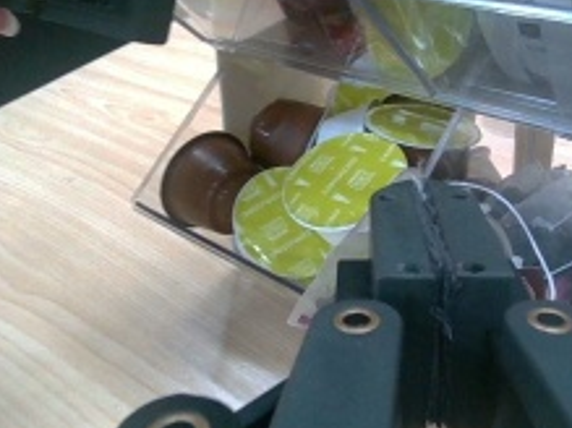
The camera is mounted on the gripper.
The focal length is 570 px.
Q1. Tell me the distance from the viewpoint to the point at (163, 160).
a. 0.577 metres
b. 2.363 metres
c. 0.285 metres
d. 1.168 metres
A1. c

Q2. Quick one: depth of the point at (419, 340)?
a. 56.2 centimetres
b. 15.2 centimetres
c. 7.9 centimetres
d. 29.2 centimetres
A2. c

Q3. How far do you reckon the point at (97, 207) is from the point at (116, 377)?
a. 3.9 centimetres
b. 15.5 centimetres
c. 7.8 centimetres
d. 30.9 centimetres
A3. b

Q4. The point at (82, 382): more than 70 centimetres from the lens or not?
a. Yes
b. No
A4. b

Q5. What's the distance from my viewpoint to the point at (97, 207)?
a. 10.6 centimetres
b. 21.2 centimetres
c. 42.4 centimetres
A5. c

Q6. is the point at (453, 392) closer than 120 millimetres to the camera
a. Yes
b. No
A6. a

